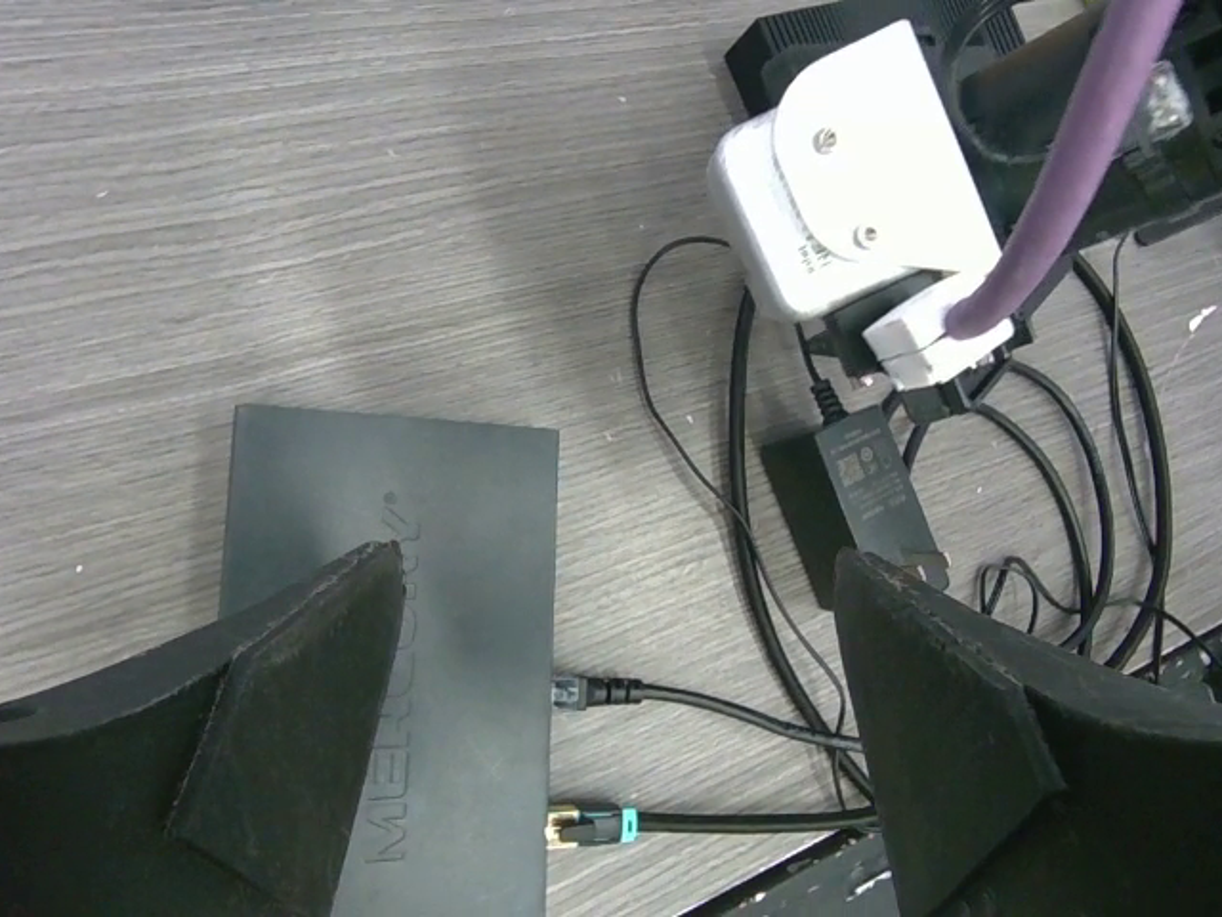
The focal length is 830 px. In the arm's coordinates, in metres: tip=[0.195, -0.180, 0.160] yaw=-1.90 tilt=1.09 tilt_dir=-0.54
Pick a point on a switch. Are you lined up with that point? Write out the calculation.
Switch: at (480, 574)
Where the gripper would land if lowered vertically: (479, 583)
Gap right in the image: about 0.000 m
Gap up in the image: about 0.003 m
Image right, in the arm's axes = (cos(yaw), sin(yaw)) = (cos(-1.90), sin(-1.90)) = (-0.323, -0.946)
Image up, in the arm's axes = (-sin(yaw), cos(yaw)) = (0.946, -0.323)
Move = gap right * image right + gap up * image up = 0.000 * (-0.323, -0.946) + 0.003 * (0.946, -0.323) = (0.003, -0.001) m
New position = tip + move = (0.195, -0.180) + (0.003, -0.001) = (0.198, -0.181) m
Length of the move = sqrt(0.003^2 + (-0.001)^2) = 0.003 m
Lined up (within 0.02 m)? 0.003 < 0.02, so yes
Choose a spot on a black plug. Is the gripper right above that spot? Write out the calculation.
Black plug: at (592, 692)
Where the gripper would land if lowered vertically: (479, 583)
Gap right in the image: about 0.042 m
Gap up in the image: about -0.035 m
Image right, in the arm's axes = (cos(yaw), sin(yaw)) = (cos(-1.90), sin(-1.90)) = (-0.323, -0.946)
Image up, in the arm's axes = (-sin(yaw), cos(yaw)) = (0.946, -0.323)
Move = gap right * image right + gap up * image up = 0.042 * (-0.323, -0.946) + (-0.035) * (0.946, -0.323) = (-0.047, -0.028) m
New position = tip + move = (0.195, -0.180) + (-0.047, -0.028) = (0.148, -0.208) m
Length of the move = sqrt((-0.047)^2 + (-0.028)^2) = 0.055 m
Lined up (within 0.02 m)? 0.055 >= 0.02, so no
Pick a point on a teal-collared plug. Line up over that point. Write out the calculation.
Teal-collared plug: at (585, 826)
Where the gripper would land if lowered vertically: (479, 583)
Gap right in the image: about 0.041 m
Gap up in the image: about -0.080 m
Image right, in the arm's axes = (cos(yaw), sin(yaw)) = (cos(-1.90), sin(-1.90)) = (-0.323, -0.946)
Image up, in the arm's axes = (-sin(yaw), cos(yaw)) = (0.946, -0.323)
Move = gap right * image right + gap up * image up = 0.041 * (-0.323, -0.946) + (-0.080) * (0.946, -0.323) = (-0.089, -0.013) m
New position = tip + move = (0.195, -0.180) + (-0.089, -0.013) = (0.106, -0.193) m
Length of the move = sqrt((-0.089)^2 + (-0.013)^2) = 0.090 m
Lined up before the move (within 0.02 m)? 0.090 >= 0.02, so no
